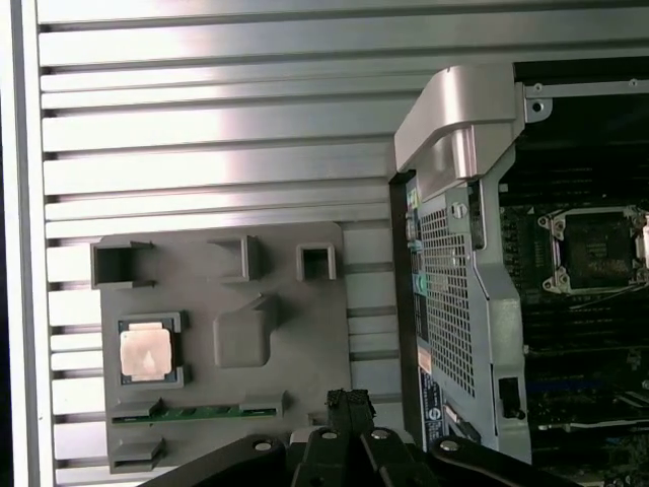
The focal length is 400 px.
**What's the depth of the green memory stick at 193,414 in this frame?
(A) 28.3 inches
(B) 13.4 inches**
(B) 13.4 inches

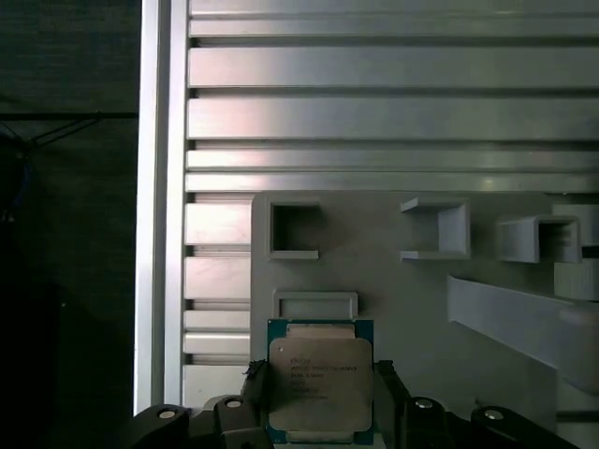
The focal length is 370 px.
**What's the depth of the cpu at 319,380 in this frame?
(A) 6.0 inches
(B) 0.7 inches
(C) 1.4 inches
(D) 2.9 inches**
(A) 6.0 inches

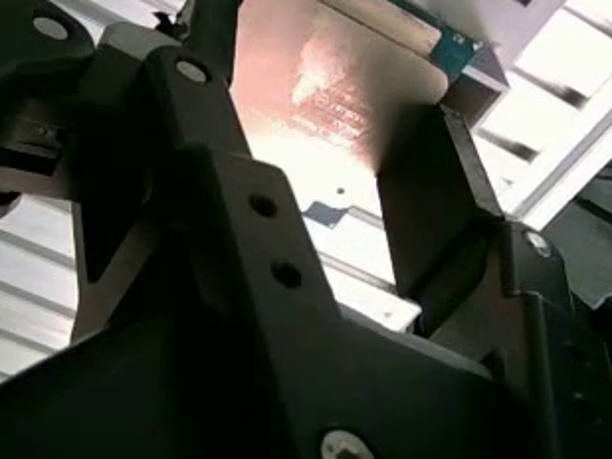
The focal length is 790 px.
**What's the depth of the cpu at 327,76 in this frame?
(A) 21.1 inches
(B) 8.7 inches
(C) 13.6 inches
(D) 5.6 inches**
(D) 5.6 inches

